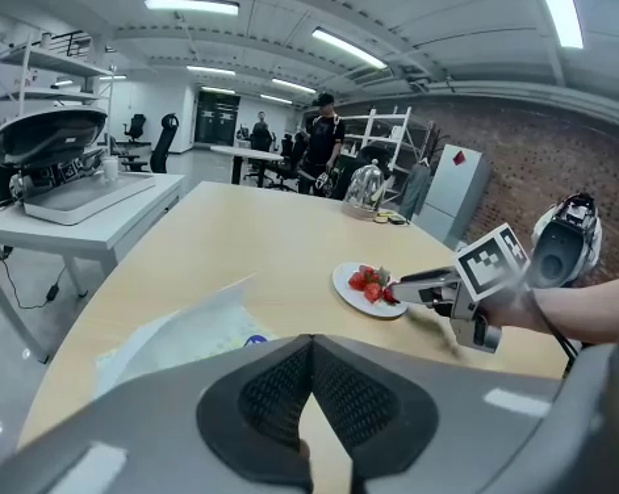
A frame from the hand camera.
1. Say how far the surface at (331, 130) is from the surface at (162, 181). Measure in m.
About 2.016 meters
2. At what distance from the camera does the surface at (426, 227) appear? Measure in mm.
About 2450 millimeters
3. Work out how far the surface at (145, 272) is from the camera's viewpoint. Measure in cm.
About 26.5 centimeters
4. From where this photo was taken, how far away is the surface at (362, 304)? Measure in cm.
About 31.8 centimeters
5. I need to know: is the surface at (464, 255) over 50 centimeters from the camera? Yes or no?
No
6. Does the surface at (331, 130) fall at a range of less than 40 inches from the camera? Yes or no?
No
